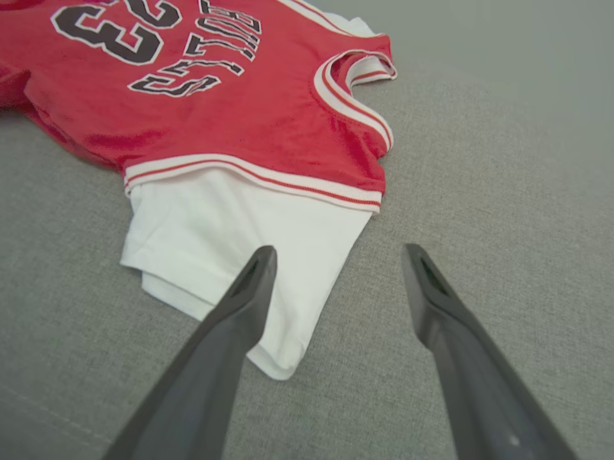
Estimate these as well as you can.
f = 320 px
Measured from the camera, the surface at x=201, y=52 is 28.3 cm away.
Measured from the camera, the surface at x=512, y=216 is 23.7 cm away.
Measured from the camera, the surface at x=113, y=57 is 26.3 cm away.
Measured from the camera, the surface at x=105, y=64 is 26.1 cm away.
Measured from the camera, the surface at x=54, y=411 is 15.3 cm away.
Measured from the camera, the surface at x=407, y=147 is 26.3 cm away.
